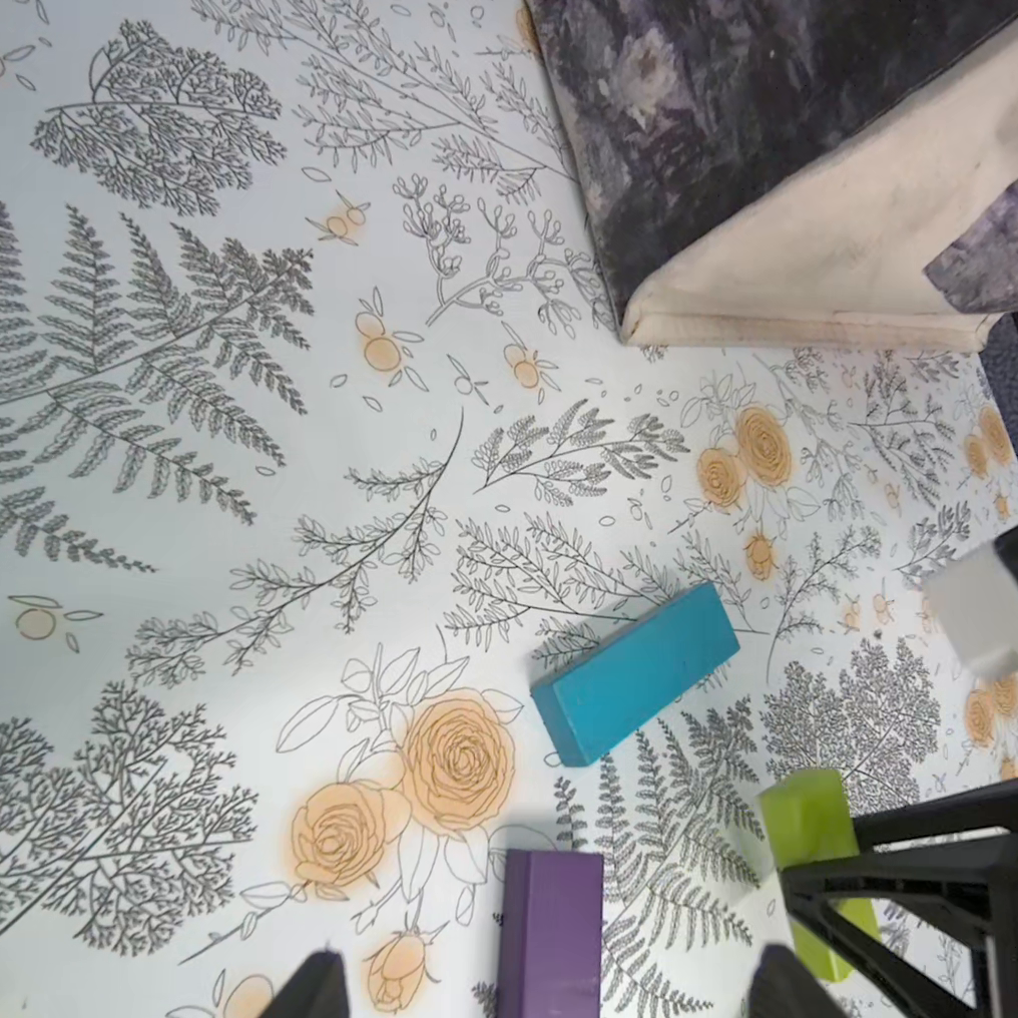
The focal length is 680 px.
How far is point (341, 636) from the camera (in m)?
0.202
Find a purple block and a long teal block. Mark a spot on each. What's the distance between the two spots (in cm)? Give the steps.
Purple block: pixel (552, 883), depth ≈ 20.7 cm
Long teal block: pixel (612, 690), depth ≈ 23.4 cm
Difference in the image plane ≈ 5.6 cm
Depth difference = 23.4 − 20.7 = 2.7 cm
Total distance = √(difference in the image plane² + depth difference²) = √(5.6² + 2.7²) = 6.2 cm
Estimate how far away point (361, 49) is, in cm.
24.9
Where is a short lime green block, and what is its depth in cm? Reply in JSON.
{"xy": [826, 841], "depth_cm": 23.5}
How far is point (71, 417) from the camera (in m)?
0.175
